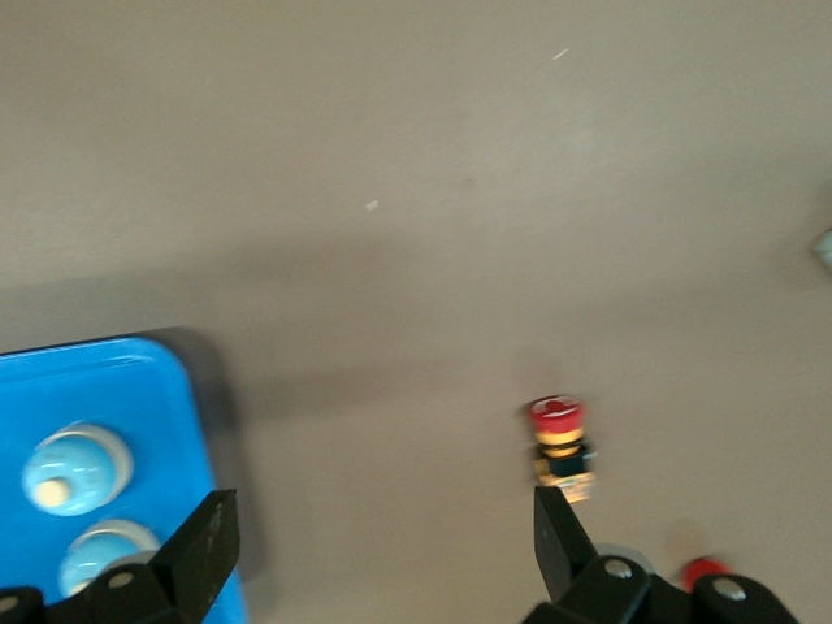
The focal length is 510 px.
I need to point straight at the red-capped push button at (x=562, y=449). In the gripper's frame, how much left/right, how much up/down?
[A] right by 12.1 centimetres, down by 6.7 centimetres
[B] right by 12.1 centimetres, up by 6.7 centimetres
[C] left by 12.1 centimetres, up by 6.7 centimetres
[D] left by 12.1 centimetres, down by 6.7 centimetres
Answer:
A
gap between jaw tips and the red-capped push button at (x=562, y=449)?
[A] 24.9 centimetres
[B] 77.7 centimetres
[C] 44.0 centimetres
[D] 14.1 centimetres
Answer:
A
